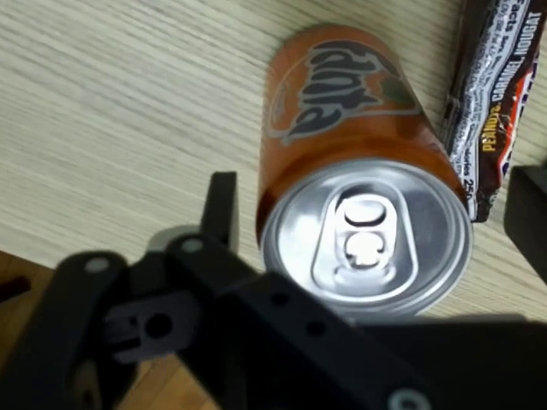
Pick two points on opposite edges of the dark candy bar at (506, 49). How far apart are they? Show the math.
True span ≈ 2.9 cm
Edges: (457, 37), (537, 58)
Span in the image = sqrt((537 - 457)^2 + (58 - 37)^2) = 83 px
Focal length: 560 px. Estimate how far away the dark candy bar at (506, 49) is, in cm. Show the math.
Distance from the camera = focal length * true span / span in the image = 560 * 2.9 / 83 = 19.6 cm
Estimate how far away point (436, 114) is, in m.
0.24
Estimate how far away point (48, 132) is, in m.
0.25
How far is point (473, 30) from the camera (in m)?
0.20
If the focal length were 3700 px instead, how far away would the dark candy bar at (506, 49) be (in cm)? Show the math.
Distance from the camera = focal length * true span / span in the image = 3700 * 2.9 / 83 = 129.3 cm
